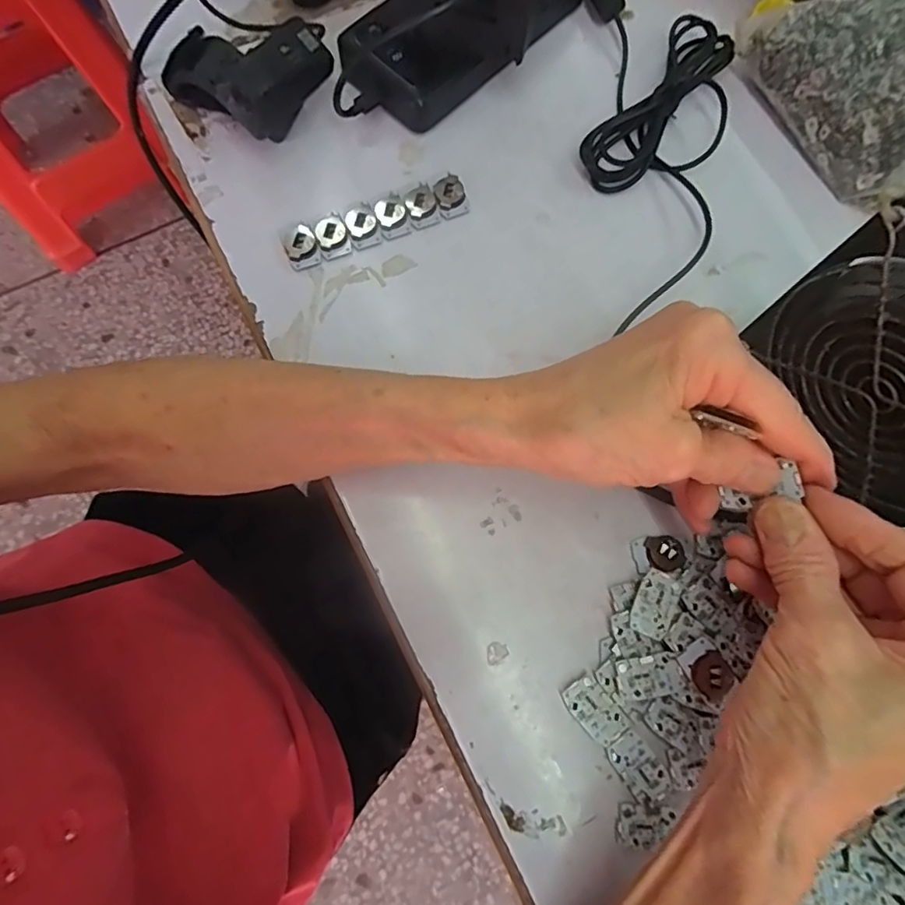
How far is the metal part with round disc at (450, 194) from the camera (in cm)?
32.1
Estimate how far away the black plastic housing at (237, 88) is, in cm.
31.7
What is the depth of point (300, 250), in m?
0.306
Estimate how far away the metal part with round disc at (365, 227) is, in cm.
31.5
